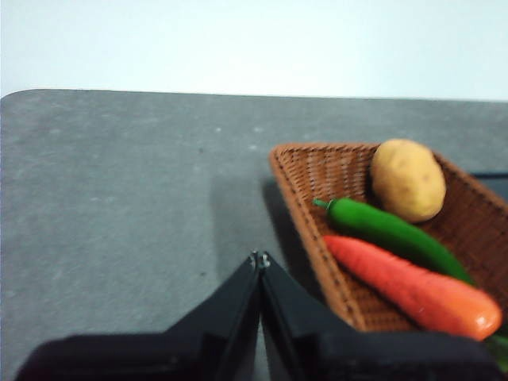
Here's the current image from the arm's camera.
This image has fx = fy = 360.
The distance from the gripper fingertips to the yellow-orange potato is what?
Answer:
Something like 25.6 cm.
quick one: wrist camera frame, up or down for the fingers to point at the carrot
Answer:
Head down to aim at the carrot.
left shift needed to align gripper with the carrot?
Answer:
No.
how much distance between gripper fingers and the green pepper
Answer:
Estimated at 21.1 cm.
How far does the arm still need to advance before the fingertips are even with the carrot?
Answer:
9.5 cm forward.
